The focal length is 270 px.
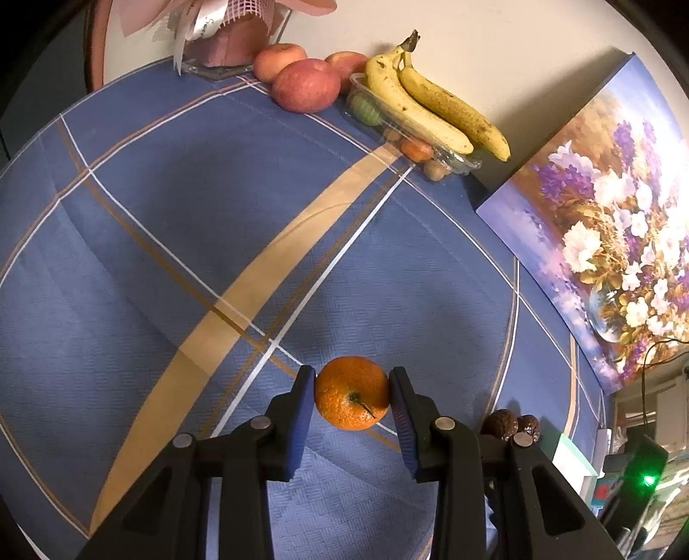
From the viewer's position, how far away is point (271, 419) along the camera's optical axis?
0.077 m

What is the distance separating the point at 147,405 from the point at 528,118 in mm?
518

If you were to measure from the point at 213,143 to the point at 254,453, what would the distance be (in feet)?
0.813

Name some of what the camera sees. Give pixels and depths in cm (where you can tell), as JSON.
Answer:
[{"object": "flower painting", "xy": [603, 241]}, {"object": "orange tangerine", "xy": [352, 393], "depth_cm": 10.5}, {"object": "blue checked tablecloth", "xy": [172, 259], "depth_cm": 14.6}]

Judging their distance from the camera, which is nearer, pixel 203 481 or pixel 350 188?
pixel 203 481

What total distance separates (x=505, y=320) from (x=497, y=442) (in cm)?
23.4

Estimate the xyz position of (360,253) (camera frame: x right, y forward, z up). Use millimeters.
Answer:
(10, 208, 39)

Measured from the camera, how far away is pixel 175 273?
5.69 inches

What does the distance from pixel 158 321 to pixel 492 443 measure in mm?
178

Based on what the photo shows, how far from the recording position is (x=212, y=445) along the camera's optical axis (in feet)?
0.216

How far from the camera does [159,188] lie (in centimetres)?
15.5

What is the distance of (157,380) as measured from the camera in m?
0.121

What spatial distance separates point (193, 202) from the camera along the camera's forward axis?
6.46 inches

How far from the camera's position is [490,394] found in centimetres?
21.7

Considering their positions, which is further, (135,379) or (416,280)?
(416,280)

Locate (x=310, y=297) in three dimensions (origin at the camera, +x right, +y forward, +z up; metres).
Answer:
(-0.026, 0.178, 0.003)

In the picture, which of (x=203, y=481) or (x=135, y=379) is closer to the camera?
(x=203, y=481)

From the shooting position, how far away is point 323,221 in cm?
20.4
